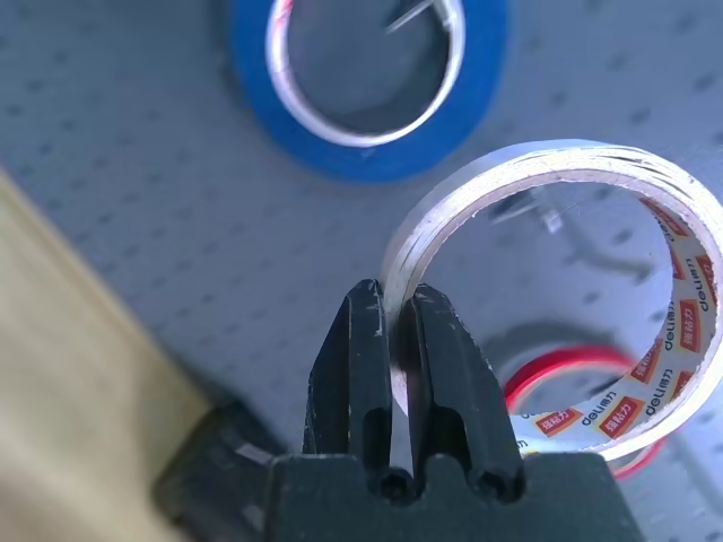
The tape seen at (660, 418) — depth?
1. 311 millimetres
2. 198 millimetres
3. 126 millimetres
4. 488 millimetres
3
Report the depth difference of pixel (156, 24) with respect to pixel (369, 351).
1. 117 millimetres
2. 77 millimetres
1
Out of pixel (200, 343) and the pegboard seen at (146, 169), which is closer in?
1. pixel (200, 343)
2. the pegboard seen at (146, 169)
2
